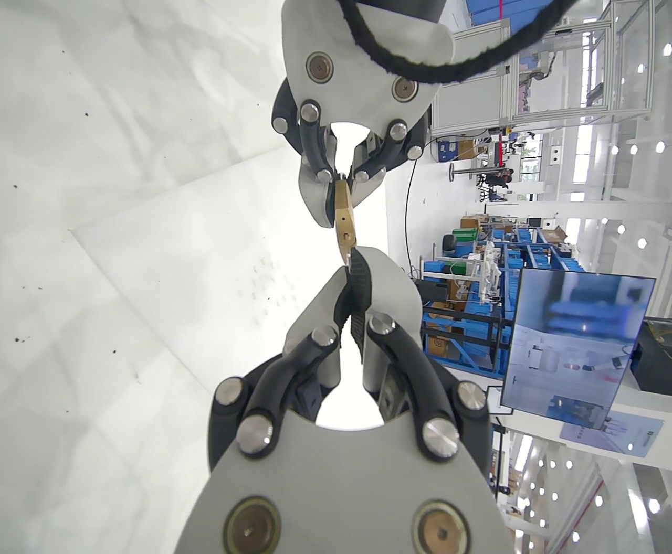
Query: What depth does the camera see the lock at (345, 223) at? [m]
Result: I'd estimate 0.139 metres.
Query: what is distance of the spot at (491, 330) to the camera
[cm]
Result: The depth is 218.6 centimetres.
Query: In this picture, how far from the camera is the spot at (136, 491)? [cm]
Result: Roughly 17.4 centimetres from the viewpoint.
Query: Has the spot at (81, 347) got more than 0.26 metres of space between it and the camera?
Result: Nope.
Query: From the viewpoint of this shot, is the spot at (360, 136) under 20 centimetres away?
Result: Nope.
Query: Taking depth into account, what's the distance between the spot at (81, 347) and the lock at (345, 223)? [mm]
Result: Estimated: 187 millimetres.
